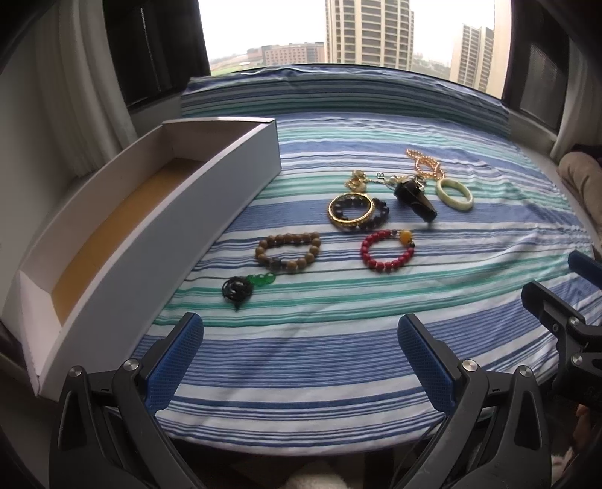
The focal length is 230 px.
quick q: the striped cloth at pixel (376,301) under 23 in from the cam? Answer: yes
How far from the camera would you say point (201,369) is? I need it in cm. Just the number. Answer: 20
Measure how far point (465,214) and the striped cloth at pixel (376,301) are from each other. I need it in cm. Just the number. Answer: 24
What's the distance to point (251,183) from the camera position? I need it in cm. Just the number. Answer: 34
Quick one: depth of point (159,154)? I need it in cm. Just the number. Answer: 45
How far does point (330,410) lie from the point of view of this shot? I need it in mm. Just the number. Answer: 174
